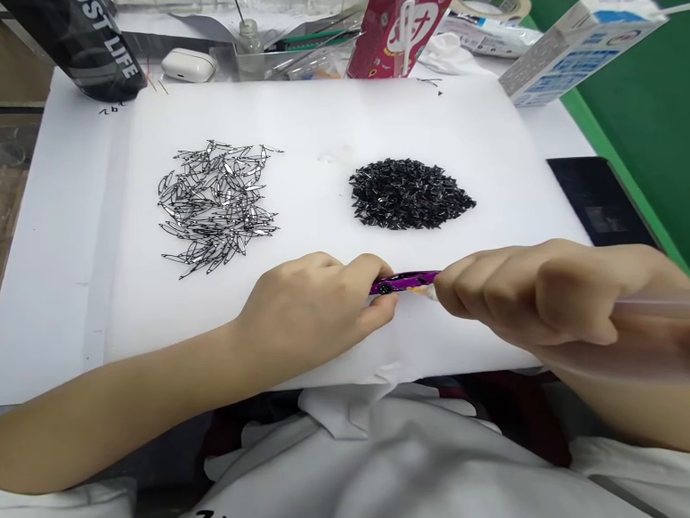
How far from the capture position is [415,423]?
0.309 metres

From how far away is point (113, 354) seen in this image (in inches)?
7.30

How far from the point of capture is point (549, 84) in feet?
1.085

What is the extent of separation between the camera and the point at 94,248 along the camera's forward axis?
213 millimetres

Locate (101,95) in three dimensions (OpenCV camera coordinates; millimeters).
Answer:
(-265, -239, 238)

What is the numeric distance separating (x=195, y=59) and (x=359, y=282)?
14.47 inches

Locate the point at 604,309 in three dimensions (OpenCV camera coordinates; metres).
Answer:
(0.075, 0.019, 0.107)

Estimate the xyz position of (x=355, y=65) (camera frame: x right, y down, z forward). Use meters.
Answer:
(0.012, -0.294, 0.306)

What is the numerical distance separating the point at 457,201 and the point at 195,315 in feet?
0.859

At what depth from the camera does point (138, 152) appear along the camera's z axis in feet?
0.726

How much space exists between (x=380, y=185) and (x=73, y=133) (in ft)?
1.059

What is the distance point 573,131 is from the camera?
14.64 inches

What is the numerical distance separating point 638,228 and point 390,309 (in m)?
0.286

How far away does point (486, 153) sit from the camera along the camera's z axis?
307 mm

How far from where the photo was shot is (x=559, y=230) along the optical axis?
30.2 cm

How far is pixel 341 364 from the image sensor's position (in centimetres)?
22.5
